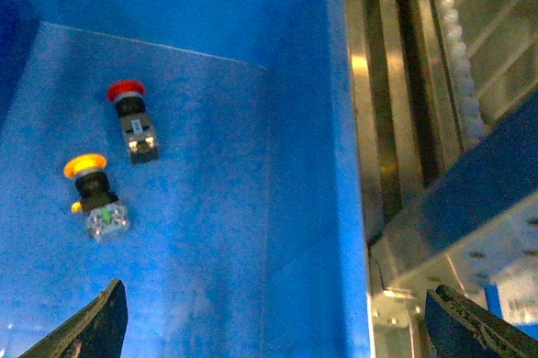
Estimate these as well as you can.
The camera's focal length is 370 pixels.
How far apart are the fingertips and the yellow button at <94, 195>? Approx. 10.6 in.
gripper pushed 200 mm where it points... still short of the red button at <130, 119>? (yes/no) Yes.
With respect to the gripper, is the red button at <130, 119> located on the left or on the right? Left.
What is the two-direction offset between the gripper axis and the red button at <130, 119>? 4.7 in left, 1.1 in down.
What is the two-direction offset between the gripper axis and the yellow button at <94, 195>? 5.6 in left, 3.1 in down.
